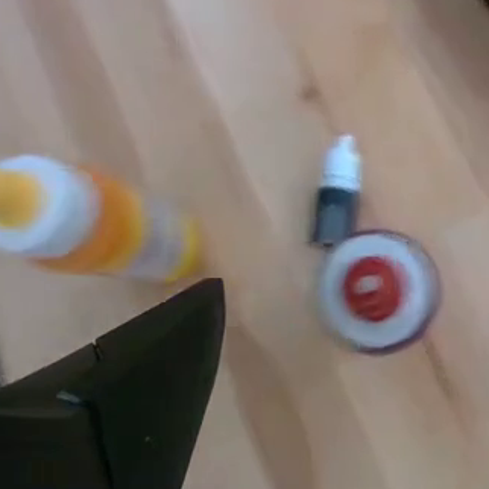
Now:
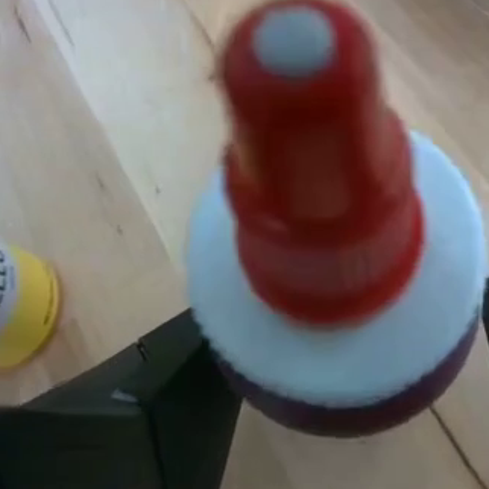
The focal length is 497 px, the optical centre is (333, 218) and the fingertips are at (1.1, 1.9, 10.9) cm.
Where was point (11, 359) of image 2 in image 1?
[176, 280]
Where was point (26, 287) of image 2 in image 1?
[188, 241]
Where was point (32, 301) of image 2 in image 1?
[189, 249]
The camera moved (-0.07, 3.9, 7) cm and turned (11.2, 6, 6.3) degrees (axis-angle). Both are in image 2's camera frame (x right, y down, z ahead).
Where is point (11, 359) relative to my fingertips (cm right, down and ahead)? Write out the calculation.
Same point in image 1: (176, 280)
Lens distortion: small
With the camera's turn undone = (176, 280) rotated by (-11.2, -6, -6.3) degrees = (121, 409)
Shift in x = 121 - 11 = 110 px
Pixels from centre = 121 - 333 = -212 px
Depth = (focal length · move right - pixels from centre · move ahead) / shift = (497 · (-0.07) - (-212) · 7) / 110 = (-34.79 - (-1484)) / 110 = 1449.21 / 110 = 13.2 cm
Right of the camera ≈ -8.7 cm
Down from the camera ≈ 3.8 cm
From the fingertips = (right, down, depth) - fingertips = (-8.7, 3.8, 13.2) - (1.1, 1.9, 10.9) = (-9.8, 1.9, 2.3) cm
If I closed now, would that point be between the fingertips? no
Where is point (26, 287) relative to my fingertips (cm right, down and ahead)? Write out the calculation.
Same point in image 1: (188, 241)
Lens distortion: small
With the camera's turn undone = (188, 241) rotated by (-11.2, -6, -6.3) degrees = (133, 363)
Shift in x = 133 - 26 = 107 px
Pixels from centre = 133 - 333 = -200 px
Depth = (focal length · move right - pixels from centre · move ahead) / shift = (497 · (-0.07) - (-200) · 7) / 107 = (-34.79 - (-1400)) / 107 = 1365.21 / 107 = 12.8 cm
Right of the camera = (x - centre x) · depth / focal length = (26 - 333) · 12.8 / 497 = -7.9 cm
Down from the camera = (y - centre y) · depth / focal length = (287 - 218) · 12.8 / 497 = 1.8 cm
From the fingertips = (right, down, depth) - fingertips = (-7.9, 1.8, 12.8) - (1.1, 1.9, 10.9) = (-9.0, -0.1, 1.9) cm
If I closed now, would that point be between the fingertips? no
